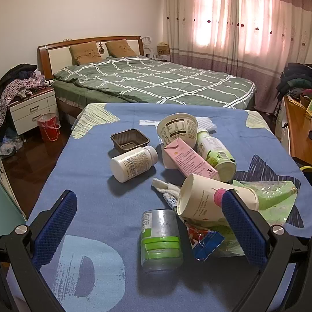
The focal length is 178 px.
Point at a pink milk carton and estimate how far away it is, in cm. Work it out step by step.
Location: (188, 161)
Opposite edges: (182, 173), (199, 155)
Apparent span = sqrt((199 - 182)^2 + (173 - 155)^2) = 25 px
Real span ≈ 4.1 cm
Distance from the camera = focal length * real span / apparent span = 178 * 4.1 / 25 = 29.2 cm
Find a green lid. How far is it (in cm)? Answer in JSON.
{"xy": [161, 238], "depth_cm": 18.2}
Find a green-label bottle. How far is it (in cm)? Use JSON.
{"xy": [216, 153], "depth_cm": 30.8}
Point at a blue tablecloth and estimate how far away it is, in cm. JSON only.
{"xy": [91, 184], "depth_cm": 31.0}
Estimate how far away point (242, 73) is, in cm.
260.2
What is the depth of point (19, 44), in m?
1.506
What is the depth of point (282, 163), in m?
0.355
